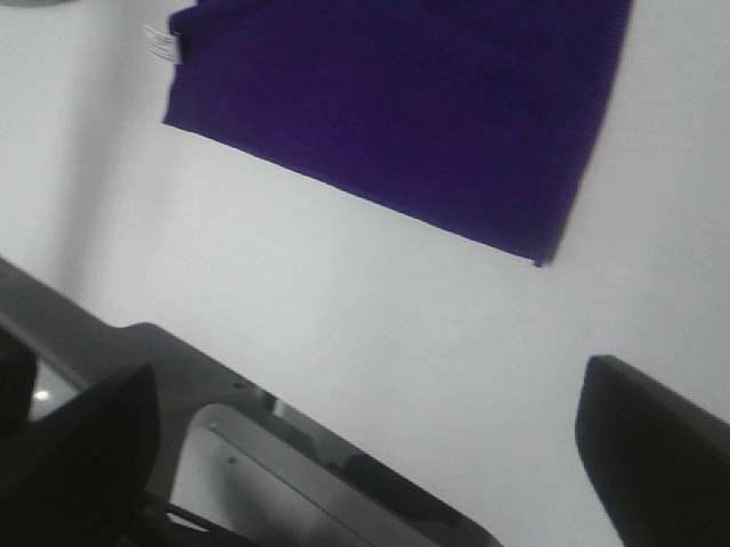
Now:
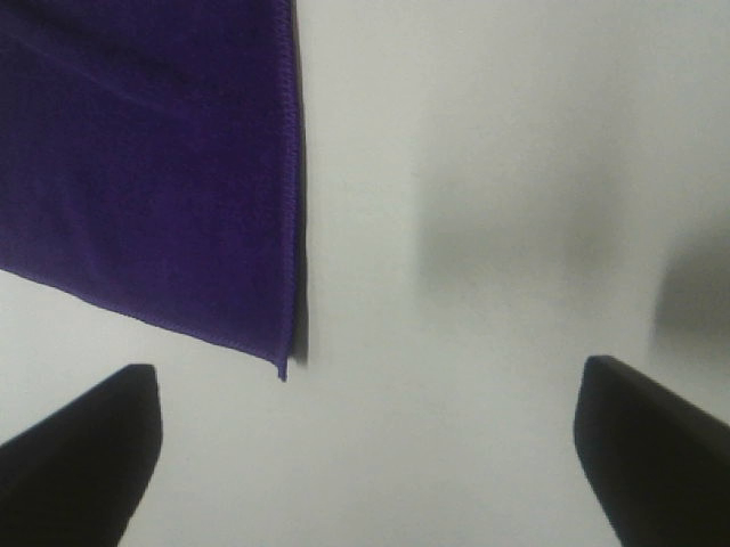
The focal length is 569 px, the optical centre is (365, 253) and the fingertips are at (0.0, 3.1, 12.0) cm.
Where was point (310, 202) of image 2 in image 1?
[596, 154]
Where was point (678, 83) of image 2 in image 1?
out of view
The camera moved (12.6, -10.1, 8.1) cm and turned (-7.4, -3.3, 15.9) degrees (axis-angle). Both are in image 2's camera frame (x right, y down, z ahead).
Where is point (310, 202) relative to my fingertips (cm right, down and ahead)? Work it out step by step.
Same point in image 1: (596, 154)
Lens distortion: small
Without the rotation = (596, 154) rotated by (7.4, 3.3, -15.9) degrees = (596, 4)
Shift in x = 596 - 310 = 286 px
Pixels from centre = 596 - 365 = 231 px
Depth = (focal length × move right - pixels from centre × move ahead) / shift = (569 × 12.6 - 231 × 8.1) / 286 = (7169.4 - 1871.1) / 286 = 5298.3 / 286 = 18.5 cm
Right of the camera = (x - centre x) × depth / focal length = (310 - 365) × 18.5 / 569 = -1.8 cm
Down from the camera = (y - centre y) × depth / focal length = (202 - 253) × 18.5 / 569 = -1.7 cm
Offset = (right, down, depth) - fingertips = (-1.8, -1.7, 18.5) - (0.0, 3.1, 12.0) = (-1.8, -4.8, 6.5) cm
Between the fingers? no
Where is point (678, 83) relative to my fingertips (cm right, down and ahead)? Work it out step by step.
Same point in image 1: out of view, so can't triangulate
Depth by eye ≈ 12.7 cm
Right of the camera = (x - centre x) × depth / focal length = (678 - 365) × 12.7 / 569 = 7.0 cm
Down from the camera = (y - centre y) × depth / focal length = (83 - 253) × 12.7 / 569 = -3.8 cm
Offset = (right, down, depth) - fingertips = (7.0, -3.8, 12.7) - (0.0, 3.1, 12.0) = (7.0, -6.9, 0.7) cm
Between the fingers? no
